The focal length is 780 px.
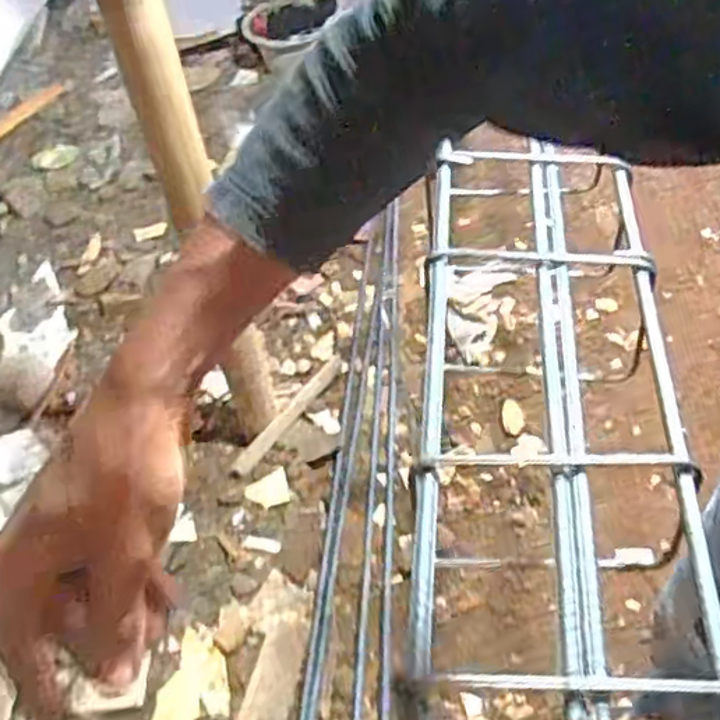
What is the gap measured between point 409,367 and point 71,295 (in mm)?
811

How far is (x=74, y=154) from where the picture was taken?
2.193 m

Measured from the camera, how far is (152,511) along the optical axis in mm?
370

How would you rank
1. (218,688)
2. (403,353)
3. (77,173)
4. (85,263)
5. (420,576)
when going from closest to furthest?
(420,576) → (218,688) → (403,353) → (85,263) → (77,173)

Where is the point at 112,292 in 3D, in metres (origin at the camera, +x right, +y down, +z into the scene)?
(-0.564, -0.159, 1.845)

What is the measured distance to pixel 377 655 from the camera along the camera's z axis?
4.131 ft

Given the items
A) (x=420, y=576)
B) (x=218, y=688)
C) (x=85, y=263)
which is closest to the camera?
(x=420, y=576)

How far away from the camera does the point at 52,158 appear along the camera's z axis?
217.0cm

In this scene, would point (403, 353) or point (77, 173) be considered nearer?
point (403, 353)

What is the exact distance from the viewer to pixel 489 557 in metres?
1.347

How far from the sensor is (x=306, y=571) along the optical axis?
138.1 centimetres

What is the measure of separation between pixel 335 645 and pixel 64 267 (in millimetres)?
1111

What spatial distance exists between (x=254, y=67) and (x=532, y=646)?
1.863 m

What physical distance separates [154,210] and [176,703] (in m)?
1.179

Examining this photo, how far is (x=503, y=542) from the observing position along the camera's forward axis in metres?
1.358

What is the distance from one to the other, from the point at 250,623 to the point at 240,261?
108.3 centimetres

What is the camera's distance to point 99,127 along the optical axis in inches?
88.49

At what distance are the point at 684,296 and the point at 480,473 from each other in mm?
588

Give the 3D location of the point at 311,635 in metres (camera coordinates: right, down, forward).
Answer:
(-0.073, 0.441, 1.314)

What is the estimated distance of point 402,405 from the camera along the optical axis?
5.065 feet

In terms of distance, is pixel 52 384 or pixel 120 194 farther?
pixel 120 194

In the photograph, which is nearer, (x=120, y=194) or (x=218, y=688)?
(x=218, y=688)

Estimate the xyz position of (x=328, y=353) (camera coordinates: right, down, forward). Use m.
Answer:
(-0.062, -0.015, 1.625)
